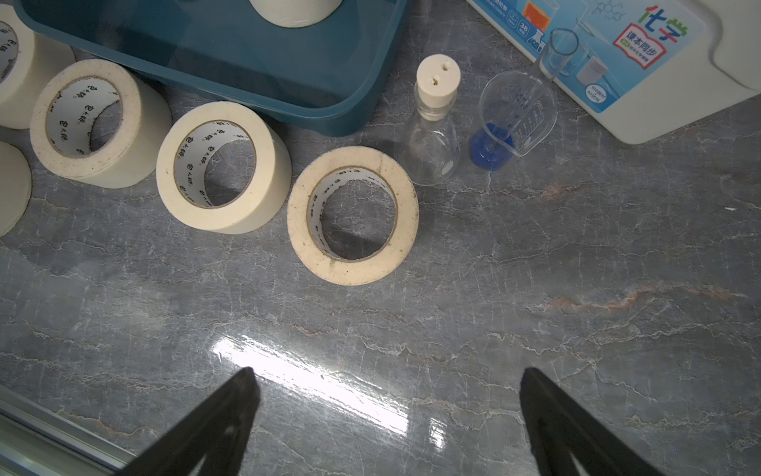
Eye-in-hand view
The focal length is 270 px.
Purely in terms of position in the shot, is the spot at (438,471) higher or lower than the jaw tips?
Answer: lower
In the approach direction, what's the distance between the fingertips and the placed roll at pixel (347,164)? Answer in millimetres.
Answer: approximately 179 mm
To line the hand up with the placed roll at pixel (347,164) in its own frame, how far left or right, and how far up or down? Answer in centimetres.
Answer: left 4 cm, then up 3 cm
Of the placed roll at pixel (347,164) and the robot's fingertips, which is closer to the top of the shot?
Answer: the placed roll at pixel (347,164)
